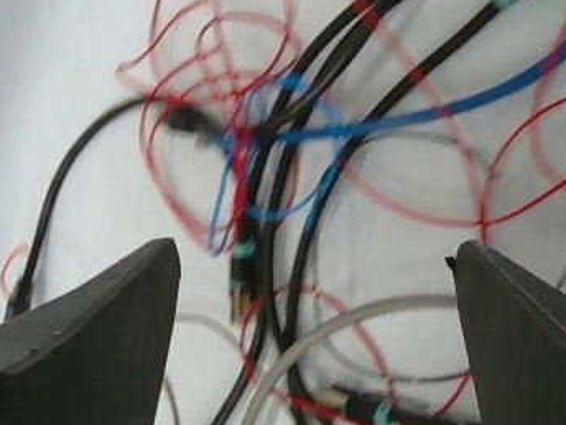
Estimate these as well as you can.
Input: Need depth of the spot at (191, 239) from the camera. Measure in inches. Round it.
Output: 15
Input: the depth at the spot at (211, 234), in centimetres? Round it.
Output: 37
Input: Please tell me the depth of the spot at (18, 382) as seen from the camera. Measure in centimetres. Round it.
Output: 8
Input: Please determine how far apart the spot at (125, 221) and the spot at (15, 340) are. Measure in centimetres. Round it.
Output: 32
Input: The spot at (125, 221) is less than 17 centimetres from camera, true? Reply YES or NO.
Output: NO.
